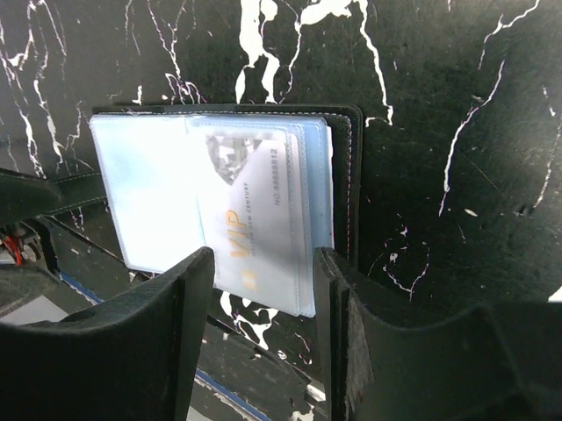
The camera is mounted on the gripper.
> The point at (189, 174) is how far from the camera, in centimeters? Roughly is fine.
17 centimeters
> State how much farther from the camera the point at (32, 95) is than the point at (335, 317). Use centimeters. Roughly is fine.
14 centimeters
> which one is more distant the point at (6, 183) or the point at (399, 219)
the point at (6, 183)
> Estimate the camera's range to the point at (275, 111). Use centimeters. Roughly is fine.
15 centimeters
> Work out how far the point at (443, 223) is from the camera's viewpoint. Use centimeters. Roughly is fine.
13 centimeters
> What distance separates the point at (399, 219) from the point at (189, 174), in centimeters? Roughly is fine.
10 centimeters
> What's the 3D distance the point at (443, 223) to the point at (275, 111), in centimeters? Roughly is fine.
8 centimeters
